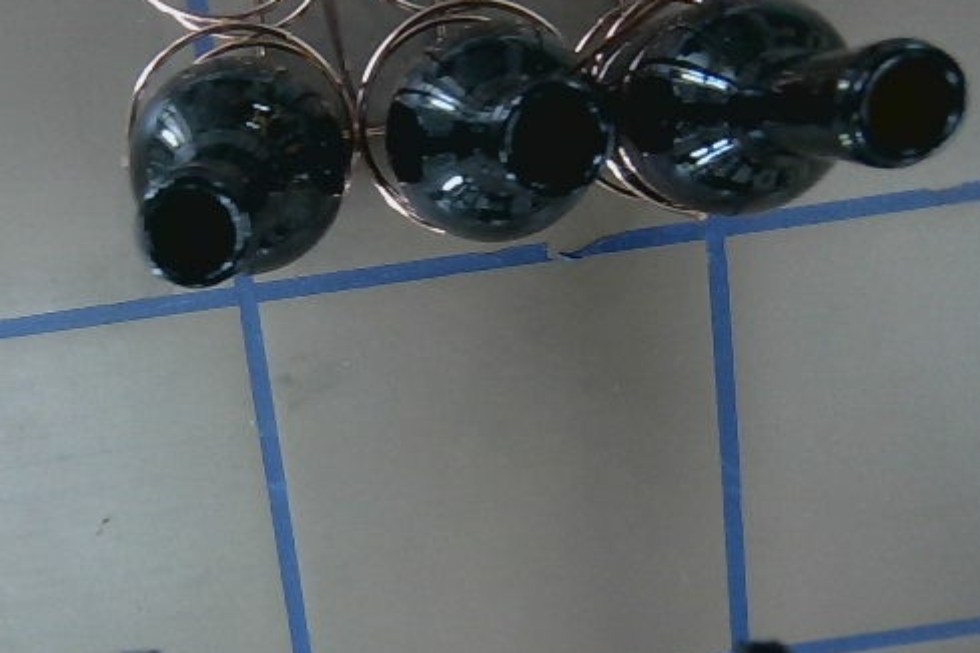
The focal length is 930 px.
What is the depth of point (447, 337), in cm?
47.2
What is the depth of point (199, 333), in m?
0.471
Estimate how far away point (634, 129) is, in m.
0.320
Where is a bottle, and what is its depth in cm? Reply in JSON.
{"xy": [241, 143], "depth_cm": 24.1}
